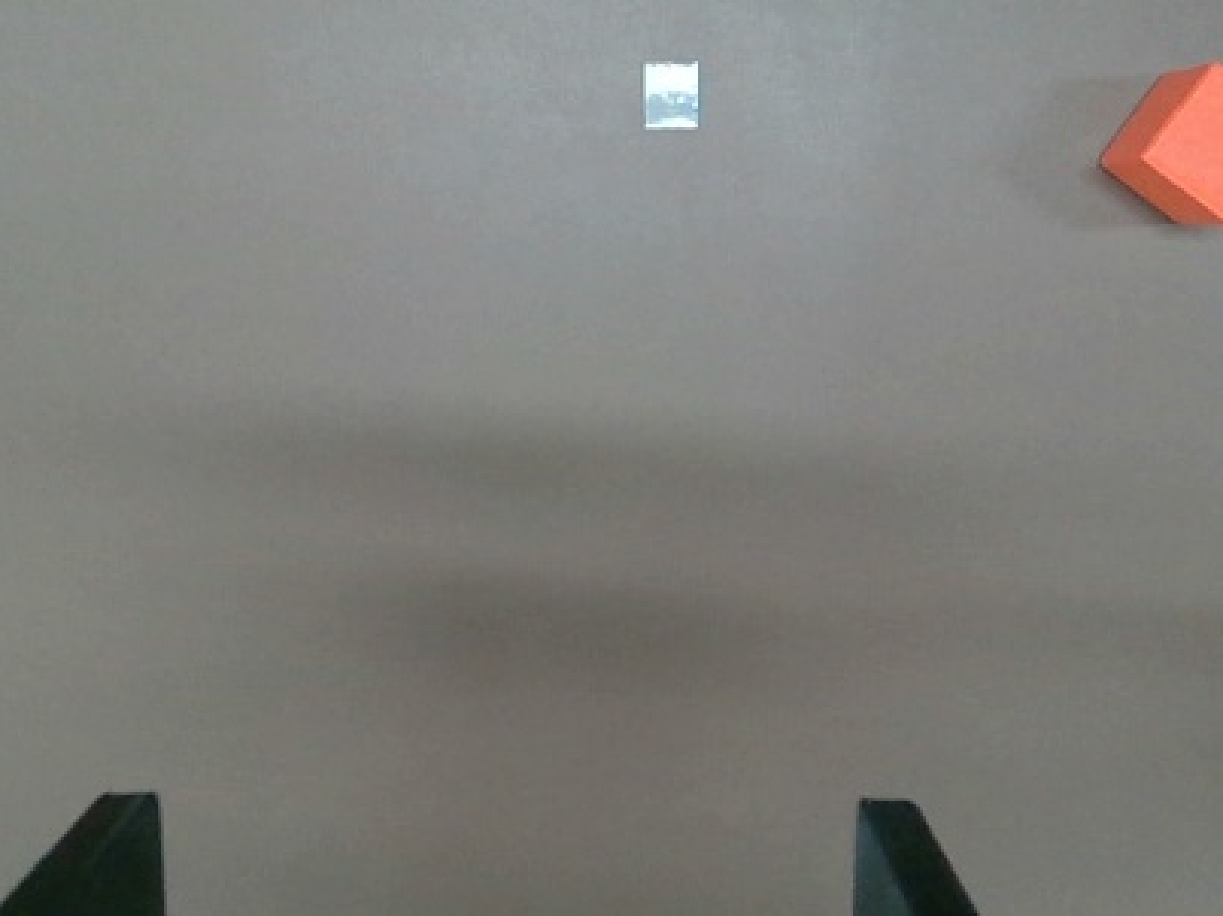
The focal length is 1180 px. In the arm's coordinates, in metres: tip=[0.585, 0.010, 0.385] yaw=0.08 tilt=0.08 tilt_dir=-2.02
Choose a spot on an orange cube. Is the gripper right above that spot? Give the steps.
Orange cube: at (1206, 141)
Where the gripper would land: (599, 381)
Offset right in the picture ≈ 0.252 m
Offset up in the picture ≈ 0.105 m
Picture right, in the arm's axes = (cos(yaw), sin(yaw)) = (cos(0.08), sin(0.08)) = (0.997, 0.080)
Picture up, in the arm's axes = (-sin(yaw), cos(yaw)) = (-0.080, 0.997)
Move = offset right × picture right + offset up × picture up = 0.252 × (0.997, 0.080) + 0.105 × (-0.080, 0.997) = (0.243, 0.125) m
Target = tip + move = (0.585, 0.010) + (0.243, 0.125) = (0.828, 0.135) m
Length of the move = √(0.243² + 0.125²) = 0.273 m
Lined up (within 0.02 m)? 0.273 ≥ 0.02, so no
